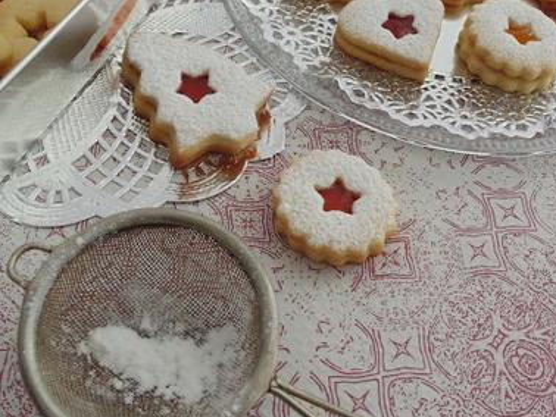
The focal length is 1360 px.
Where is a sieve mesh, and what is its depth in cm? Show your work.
Position in the image: (134, 300)
Endpoints: (46, 391), (240, 265)
Size in pixels = √((240 - 46)² + (391 - 265)²) = 231 px
Real size ≈ 7.8 cm
Depth = focal length · real size / size in pixels = 1360 · 7.8 / 231 = 45.9 cm
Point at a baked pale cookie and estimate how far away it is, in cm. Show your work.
Position in the image: (194, 99)
Endpoints: (125, 50), (255, 141)
Size in pixels = √((255 - 125)² + (141 - 50)²) = 159 px
Real size ≈ 6.2 cm
Depth = focal length · real size / size in pixels = 1360 · 6.2 / 159 = 53.0 cm
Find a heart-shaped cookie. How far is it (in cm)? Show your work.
Position in the image: (393, 31)
Endpoints: (334, 34), (439, 30)
Size in pixels = √((439 - 334)² + (34 - 30)²) = 105 px
Real size ≈ 4.4 cm
Depth = focal length · real size / size in pixels = 1360 · 4.4 / 105 = 57.0 cm
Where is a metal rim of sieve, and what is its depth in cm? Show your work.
Position in the image: (46, 285)
Endpoints: (19, 320), (275, 353)
Size in pixels = √((275 - 19)² + (353 - 320)²) = 258 px
Real size ≈ 8.4 cm
Depth = focal length · real size / size in pixels = 1360 · 8.4 / 258 = 44.3 cm
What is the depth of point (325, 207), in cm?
51.1
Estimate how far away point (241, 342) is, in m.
0.453
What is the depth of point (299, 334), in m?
0.484
